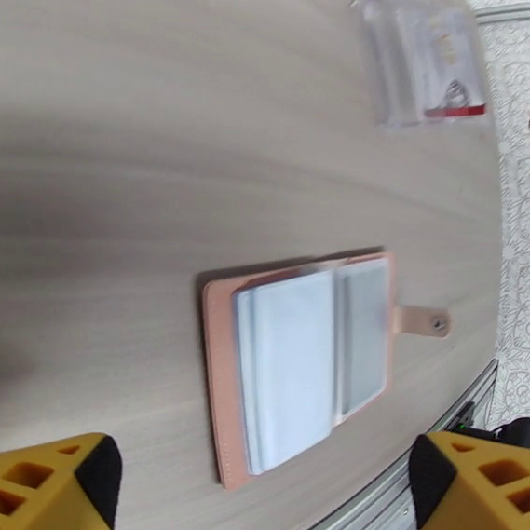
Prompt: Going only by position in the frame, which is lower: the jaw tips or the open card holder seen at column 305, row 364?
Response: the jaw tips

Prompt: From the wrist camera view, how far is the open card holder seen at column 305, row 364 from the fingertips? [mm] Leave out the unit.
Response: 107

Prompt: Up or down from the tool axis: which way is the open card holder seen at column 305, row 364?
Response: down

